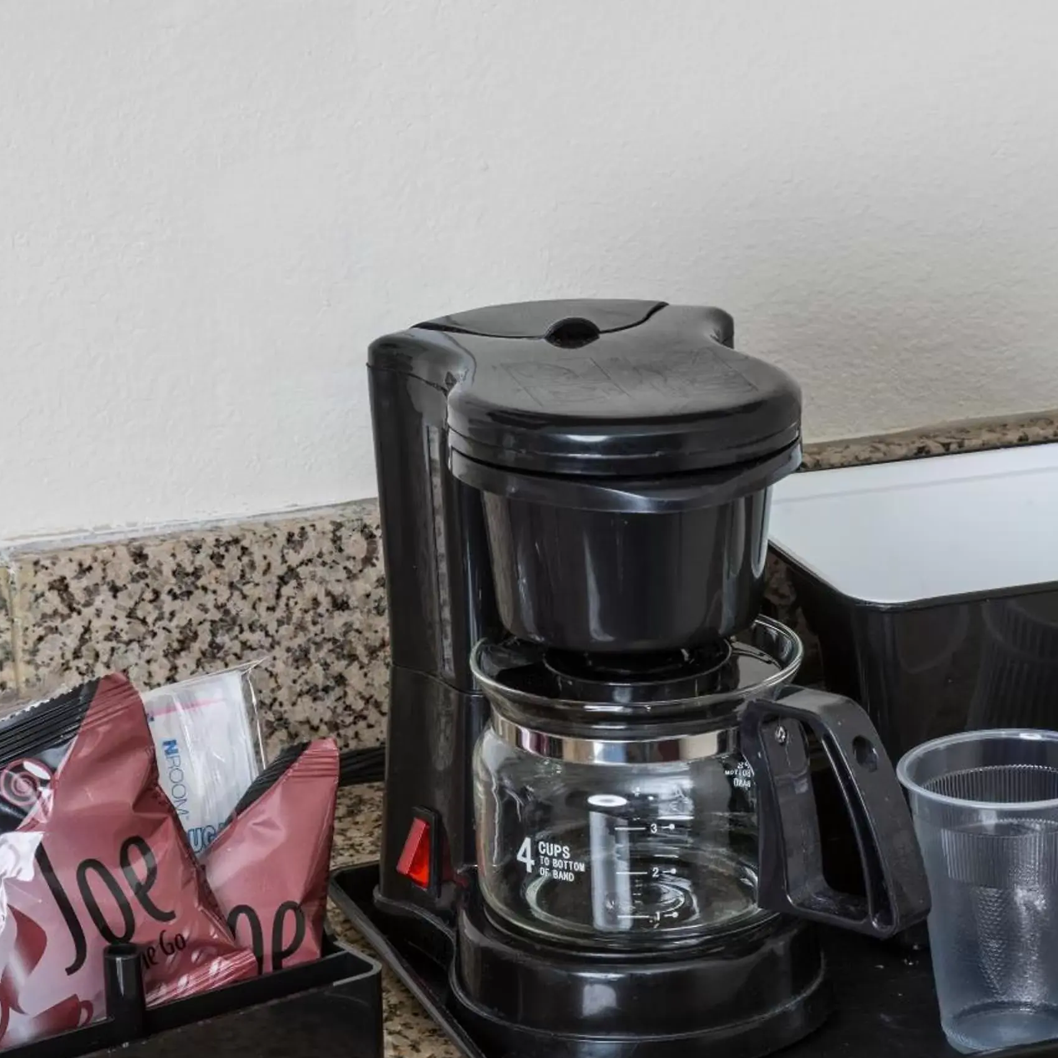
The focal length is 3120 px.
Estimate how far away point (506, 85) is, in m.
1.213
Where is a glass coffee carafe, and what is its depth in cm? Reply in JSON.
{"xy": [656, 798], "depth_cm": 102.6}
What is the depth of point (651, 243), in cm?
125.0
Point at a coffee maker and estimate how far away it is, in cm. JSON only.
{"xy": [610, 696], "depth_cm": 98.8}
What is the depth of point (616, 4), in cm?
121.6
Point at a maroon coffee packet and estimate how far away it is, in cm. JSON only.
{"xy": [12, 882], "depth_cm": 94.7}
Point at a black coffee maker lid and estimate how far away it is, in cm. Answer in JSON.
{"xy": [602, 390], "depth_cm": 96.0}
